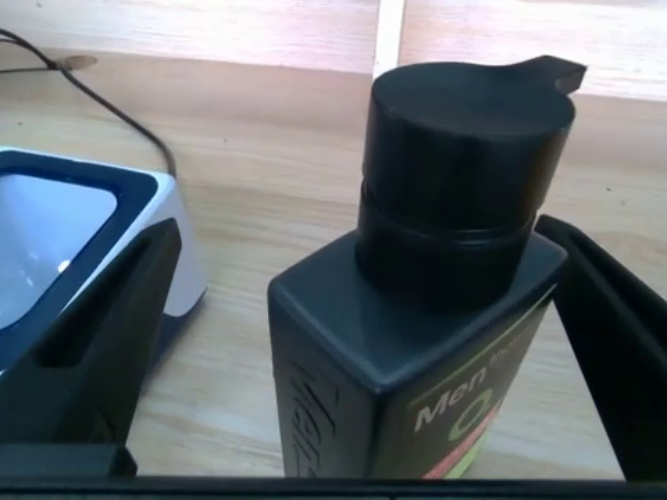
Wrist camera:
1. how far between the spot at (613, 122) and the spot at (78, 220)
Answer in cm.
37.4 centimeters
2. Which is at less depth: the spot at (460, 345) or the spot at (182, 318)?
the spot at (460, 345)
3. Estimate the real-world distance between the spot at (163, 370) and the spot at (606, 93). Answer in cm.
40.6 centimeters
4. Can you see whether the spot at (396, 281) or the spot at (606, 93) is farther from the camera?
the spot at (606, 93)
